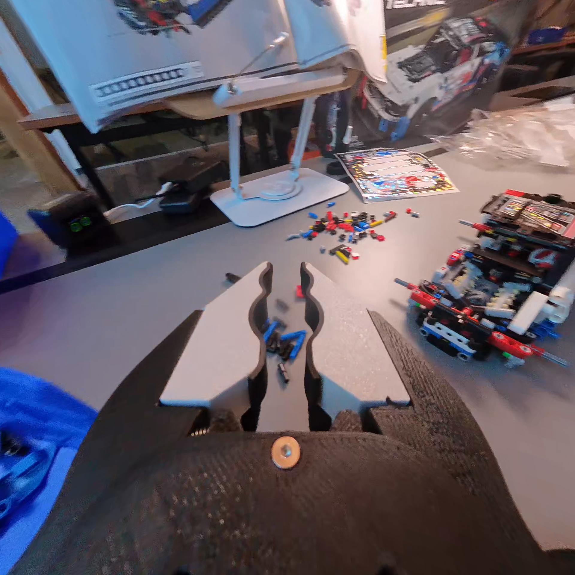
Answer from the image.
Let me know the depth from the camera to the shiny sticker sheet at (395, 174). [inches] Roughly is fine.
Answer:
~17 in.
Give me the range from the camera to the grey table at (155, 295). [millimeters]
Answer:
~279 mm.
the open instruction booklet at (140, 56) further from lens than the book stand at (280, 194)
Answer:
No.
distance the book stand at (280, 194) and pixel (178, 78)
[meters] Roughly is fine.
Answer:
~0.21 m.
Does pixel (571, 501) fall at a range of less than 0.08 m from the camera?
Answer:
No.
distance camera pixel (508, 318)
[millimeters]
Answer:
~183 mm.
